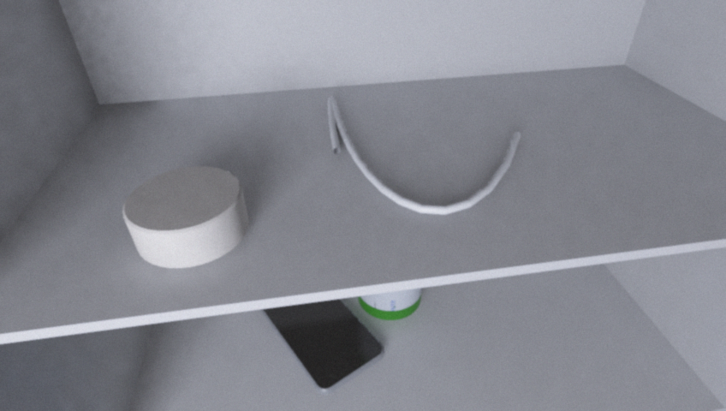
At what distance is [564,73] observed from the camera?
445mm

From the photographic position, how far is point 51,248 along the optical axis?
24.8cm

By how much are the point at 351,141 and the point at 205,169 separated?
111mm

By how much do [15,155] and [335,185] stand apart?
0.643ft

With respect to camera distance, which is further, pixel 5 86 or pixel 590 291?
pixel 590 291

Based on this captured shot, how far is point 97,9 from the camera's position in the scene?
356 mm

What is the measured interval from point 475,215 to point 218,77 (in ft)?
0.877

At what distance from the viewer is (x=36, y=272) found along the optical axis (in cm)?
23.4

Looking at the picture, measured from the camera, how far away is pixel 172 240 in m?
0.222

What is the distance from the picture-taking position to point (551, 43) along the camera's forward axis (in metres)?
0.435

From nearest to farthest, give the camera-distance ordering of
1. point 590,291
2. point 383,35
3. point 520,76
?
point 383,35 → point 520,76 → point 590,291

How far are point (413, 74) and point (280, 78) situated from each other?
0.126 meters

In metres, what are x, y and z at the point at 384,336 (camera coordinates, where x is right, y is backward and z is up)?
(0.022, -0.452, -0.131)

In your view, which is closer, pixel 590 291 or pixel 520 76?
pixel 520 76

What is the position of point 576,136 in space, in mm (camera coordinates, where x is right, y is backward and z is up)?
(162, -342, 52)

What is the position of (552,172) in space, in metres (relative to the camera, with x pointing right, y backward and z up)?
(0.128, -0.303, 0.022)

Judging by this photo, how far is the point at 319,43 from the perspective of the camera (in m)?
0.400

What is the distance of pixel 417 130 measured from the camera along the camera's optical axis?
35.3 centimetres

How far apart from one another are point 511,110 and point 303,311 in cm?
28.1

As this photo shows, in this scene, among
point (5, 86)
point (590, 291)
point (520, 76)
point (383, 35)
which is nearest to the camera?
point (5, 86)

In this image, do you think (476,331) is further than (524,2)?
Yes

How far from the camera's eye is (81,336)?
32.9 centimetres

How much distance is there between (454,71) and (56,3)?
1.103 feet
